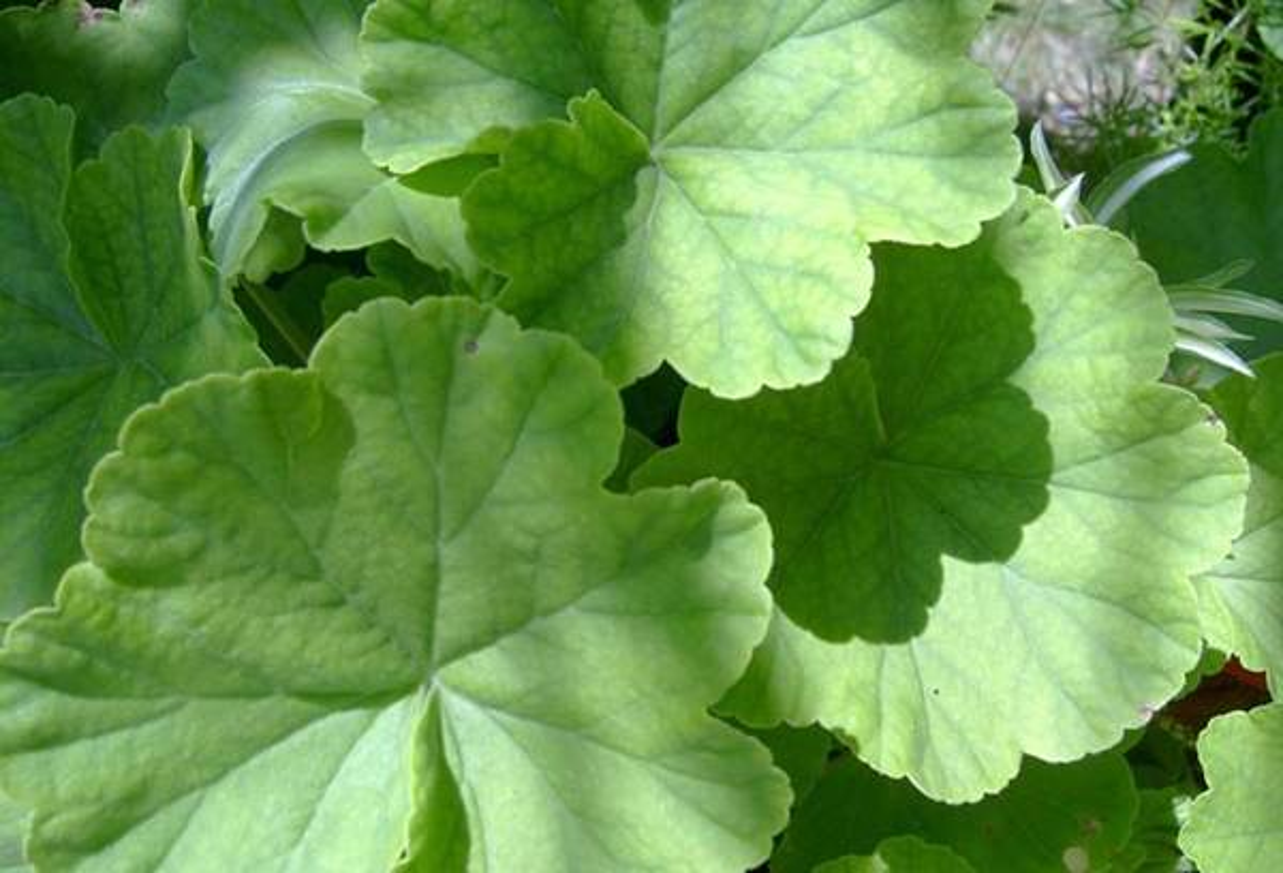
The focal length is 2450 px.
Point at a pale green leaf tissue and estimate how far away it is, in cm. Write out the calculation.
Location: (982, 512)
Edge pixels: (884, 769), (1085, 230)
Size in the image = √((1085 - 884)² + (769 - 230)²) = 575 px
Physical size ≈ 8.0 cm
Depth = focal length × physical size / size in the image = 2450 × 8.0 / 575 = 34.1 cm
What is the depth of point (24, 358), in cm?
35.6
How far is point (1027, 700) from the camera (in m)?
0.339
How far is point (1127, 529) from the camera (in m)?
0.341
